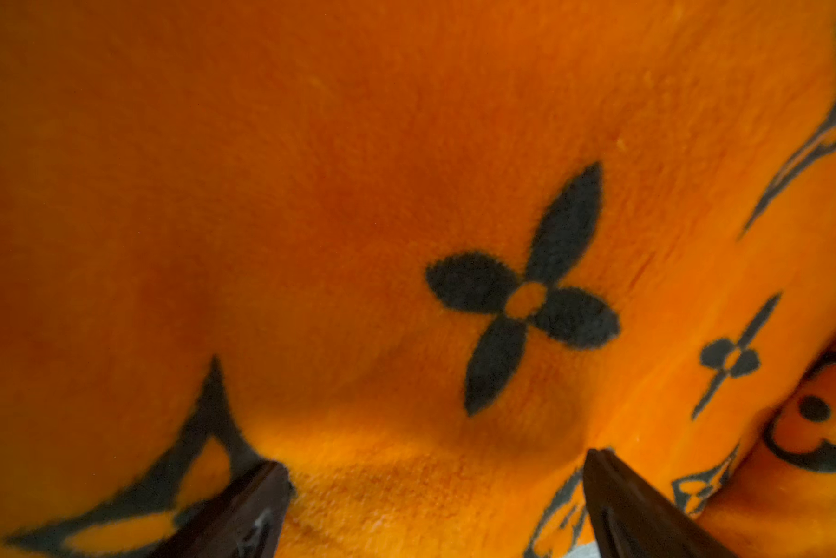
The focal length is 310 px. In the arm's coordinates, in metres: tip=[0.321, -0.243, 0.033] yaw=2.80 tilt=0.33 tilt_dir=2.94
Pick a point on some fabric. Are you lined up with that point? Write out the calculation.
Fabric: pixel (402, 247)
Spot straight below the gripper: (440, 455)
Error right in the image ≈ -0.008 m
Error up in the image ≈ 0.064 m
Image right, in the arm's axes = (cos(yaw), sin(yaw)) = (cos(2.80), sin(2.80)) = (-0.942, 0.335)
Image up, in the arm's axes = (-sin(yaw), cos(yaw)) = (-0.335, -0.942)
Move = error right · image right + error up · image up = -0.008 · (-0.942, 0.335) + 0.064 · (-0.335, -0.942) = (-0.014, -0.063) m
Goal = tip + move = (0.321, -0.243) + (-0.014, -0.063) = (0.307, -0.306) m
Distance to move = √((-0.014)² + (-0.063)²) = 0.065 m
Lined up (within 0.02 m)? 0.065 ≥ 0.02, so no
